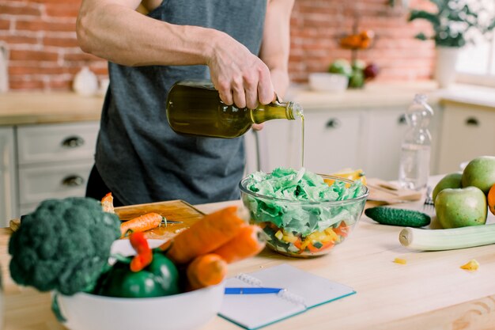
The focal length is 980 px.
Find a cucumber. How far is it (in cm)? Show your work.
Position in the image: (398, 217)
Endpoints: (364, 212), (430, 221)
Apparent size = √((430 - 364)² + (221 - 212)²) = 67 px
Physical size ≈ 11.8 cm
Distance = focal length × physical size / apparent size = 980 × 11.8 / 67 = 172.6 cm
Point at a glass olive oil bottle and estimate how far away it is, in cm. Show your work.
Position in the image: (216, 114)
Endpoints: (167, 108), (301, 115)
Apparent size = √((301 - 167)² + (115 - 108)²) = 134 px
Physical size ≈ 23.4 cm
Distance = focal length × physical size / apparent size = 980 × 23.4 / 134 = 171.1 cm
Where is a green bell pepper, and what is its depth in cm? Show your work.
Position in the image: (141, 279)
Endpoints: (99, 286), (178, 275)
Apparent size = √((178 - 99)² + (286 - 275)²) = 80 px
Physical size ≈ 10.0 cm
Distance = focal length × physical size / apparent size = 980 × 10.0 / 80 = 122.5 cm
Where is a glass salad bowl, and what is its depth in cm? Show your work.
Position in the image: (304, 209)
Endpoints: (242, 199), (359, 217)
Apparent size = √((359 - 242)² + (217 - 199)²) = 118 px
Physical size ≈ 18.6 cm
Distance = focal length × physical size / apparent size = 980 × 18.6 / 118 = 154.5 cm
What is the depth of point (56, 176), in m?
2.777
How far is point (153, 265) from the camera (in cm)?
123.8
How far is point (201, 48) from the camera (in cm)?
165.4
